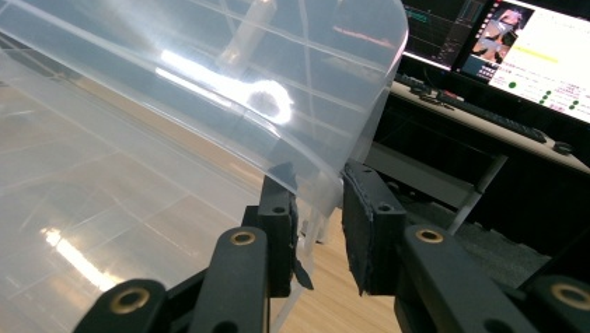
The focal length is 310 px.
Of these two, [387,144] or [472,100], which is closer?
[472,100]

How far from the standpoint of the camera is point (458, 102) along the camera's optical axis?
1325mm

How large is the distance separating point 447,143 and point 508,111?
41.6 cm

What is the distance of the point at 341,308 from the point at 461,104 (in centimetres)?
126.2

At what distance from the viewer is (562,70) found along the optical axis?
4.115 ft

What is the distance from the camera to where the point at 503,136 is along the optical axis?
1.01 m

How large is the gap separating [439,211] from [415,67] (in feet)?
3.29

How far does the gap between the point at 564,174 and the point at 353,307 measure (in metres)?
0.97

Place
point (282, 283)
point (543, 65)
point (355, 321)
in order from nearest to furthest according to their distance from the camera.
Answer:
point (282, 283) < point (355, 321) < point (543, 65)

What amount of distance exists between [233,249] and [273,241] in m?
0.01

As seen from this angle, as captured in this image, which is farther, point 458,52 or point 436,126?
point 458,52

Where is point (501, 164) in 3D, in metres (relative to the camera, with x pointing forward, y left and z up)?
(1.418, -0.962, 0.010)

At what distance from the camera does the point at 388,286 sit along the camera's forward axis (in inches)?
3.03

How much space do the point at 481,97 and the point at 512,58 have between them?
0.23 meters

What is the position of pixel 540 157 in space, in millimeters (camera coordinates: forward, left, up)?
(940, -759, 28)

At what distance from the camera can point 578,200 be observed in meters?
1.76

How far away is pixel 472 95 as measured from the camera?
1.51 metres

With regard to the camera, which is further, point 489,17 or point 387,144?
point 387,144

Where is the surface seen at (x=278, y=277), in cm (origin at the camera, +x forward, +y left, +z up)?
(7.7, 0.4, -2.8)

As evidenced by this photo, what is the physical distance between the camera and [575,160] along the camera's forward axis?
1063 mm

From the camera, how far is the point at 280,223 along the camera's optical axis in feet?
0.25

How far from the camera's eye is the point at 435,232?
0.07 m

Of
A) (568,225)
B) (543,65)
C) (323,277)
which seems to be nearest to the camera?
(323,277)
